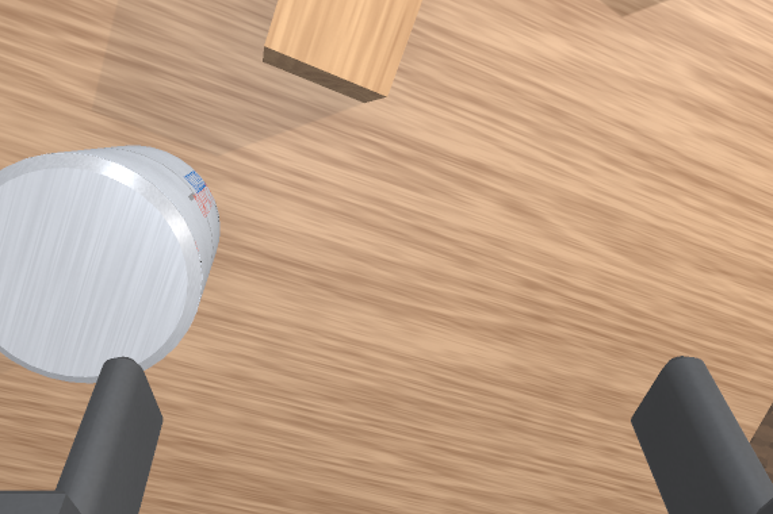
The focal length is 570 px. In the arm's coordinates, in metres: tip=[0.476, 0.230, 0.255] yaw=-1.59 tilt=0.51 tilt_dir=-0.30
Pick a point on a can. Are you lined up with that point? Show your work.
Can: at (85, 257)
Spot straight below the gripper: (311, 231)
Offset right in the picture ~ -0.078 m
Offset up in the picture ~ 0.013 m (as if seen from straight overhead; perspective puts the point's pixel below the landing spot)
Picture right, in the arm's axes = (cos(yaw), sin(yaw)) = (cos(-1.59), sin(-1.59)) = (-0.019, -1.000)
Picture up, in the arm's axes = (-sin(yaw), cos(yaw)) = (1.000, -0.019)
Move = offset right * picture right + offset up * picture up = -0.078 * (-0.019, -1.000) + 0.013 * (1.000, -0.019) = (0.014, 0.078) m
New position = tip + move = (0.476, 0.230) + (0.014, 0.078) = (0.490, 0.308) m
Length of the move = sqrt(0.014**2 + 0.078**2) = 0.079 m
Lined up (within 0.02 m)? 0.079 >= 0.02, so no
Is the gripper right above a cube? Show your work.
Cube: at (343, 37)
Spot straight below the gripper: (311, 231)
Offset right in the picture ~ 0.010 m
Offset up in the picture ~ 0.084 m
Picture right, in the arm's axes = (cos(yaw), sin(yaw)) = (cos(-1.59), sin(-1.59)) = (-0.019, -1.000)
Picture up, in the arm's axes = (-sin(yaw), cos(yaw)) = (1.000, -0.019)
Move = offset right * picture right + offset up * picture up = 0.010 * (-0.019, -1.000) + 0.084 * (1.000, -0.019) = (0.084, -0.012) m
New position = tip + move = (0.476, 0.230) + (0.084, -0.012) = (0.560, 0.218) m
Length of the move = sqrt(0.084**2 + (-0.012)**2) = 0.085 m
Lined up (within 0.02 m)? 0.085 >= 0.02, so no
